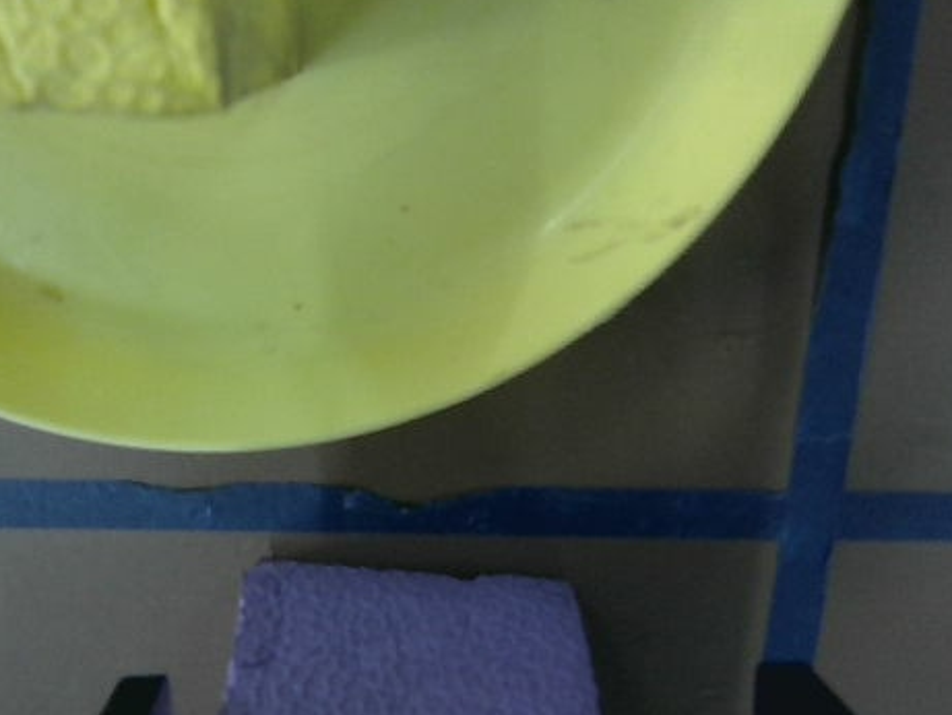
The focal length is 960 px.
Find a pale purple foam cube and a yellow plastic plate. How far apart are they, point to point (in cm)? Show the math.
Pale purple foam cube: pixel (411, 697), depth ~ 14.3 cm
Yellow plastic plate: pixel (403, 255), depth ~ 15.1 cm
Offset in the image plane ~ 6.7 cm
Depth offset = 15.1 - 14.3 = 0.8 cm
Distance = sqrt(offset in the image plane**2 + depth offset**2) = sqrt(6.7**2 + 0.8**2) = 6.7 cm
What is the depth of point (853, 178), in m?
0.151
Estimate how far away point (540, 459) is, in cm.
16.7
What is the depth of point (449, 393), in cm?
14.1
